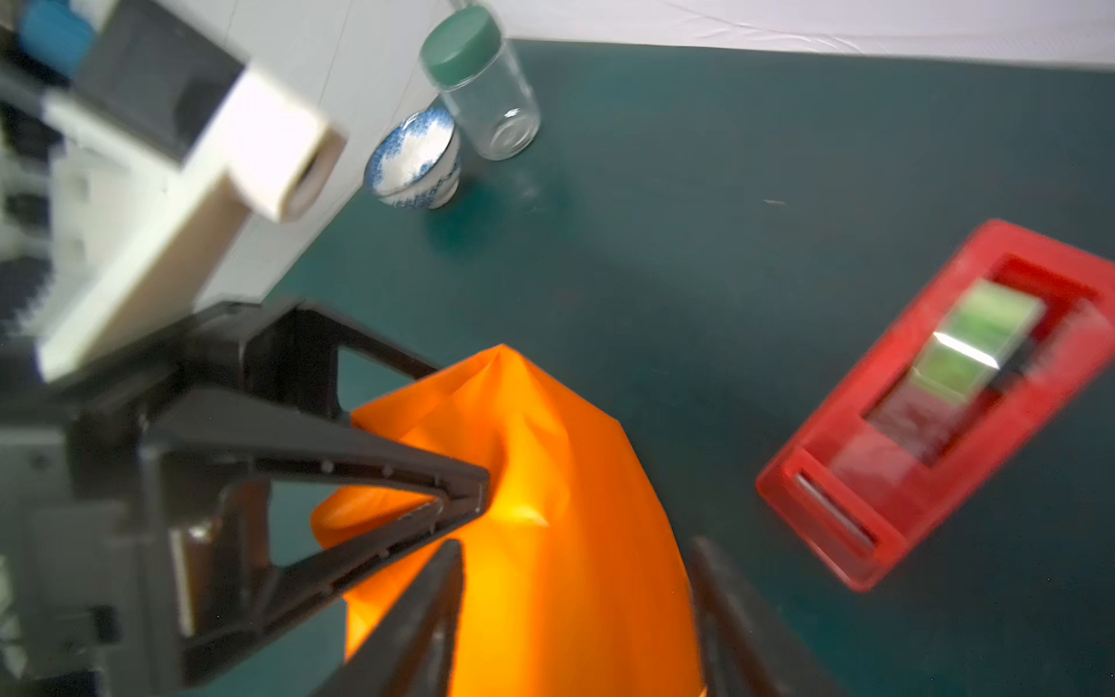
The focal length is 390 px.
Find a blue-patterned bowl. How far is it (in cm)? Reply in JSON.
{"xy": [427, 139], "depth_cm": 45.7}
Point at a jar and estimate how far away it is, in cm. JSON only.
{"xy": [470, 61], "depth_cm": 35.9}
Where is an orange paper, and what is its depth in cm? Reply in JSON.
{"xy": [575, 608], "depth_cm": 11.3}
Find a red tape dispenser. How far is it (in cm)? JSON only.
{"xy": [996, 344], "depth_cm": 14.6}
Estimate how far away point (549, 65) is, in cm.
51.0
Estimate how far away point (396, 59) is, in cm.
56.5
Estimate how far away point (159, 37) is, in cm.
9.3
